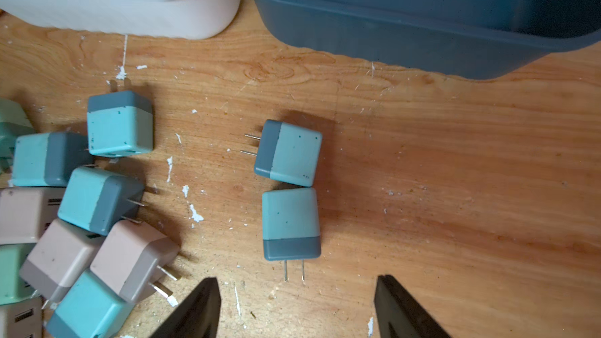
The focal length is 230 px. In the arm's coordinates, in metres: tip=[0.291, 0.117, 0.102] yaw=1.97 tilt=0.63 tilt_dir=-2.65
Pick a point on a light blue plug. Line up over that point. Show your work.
Light blue plug: at (92, 312)
Spot straight below the gripper: (304, 253)
Offset right in the image ≈ -0.153 m
Offset up in the image ≈ -0.043 m
Image right, in the arm's axes = (cos(yaw), sin(yaw)) = (cos(1.97), sin(1.97)) = (-0.389, 0.921)
Image up, in the arm's axes = (-sin(yaw), cos(yaw)) = (-0.921, -0.389)
Move = offset right × image right + offset up × image up = -0.153 × (-0.389, 0.921) + (-0.043) × (-0.921, -0.389) = (0.099, -0.124) m
New position = tip + move = (0.291, 0.117) + (0.099, -0.124) = (0.390, -0.007) m
Length of the move = √(0.099² + (-0.124)²) = 0.159 m
Lined up to begin with (within 0.02 m)? 0.159 ≥ 0.02, so no
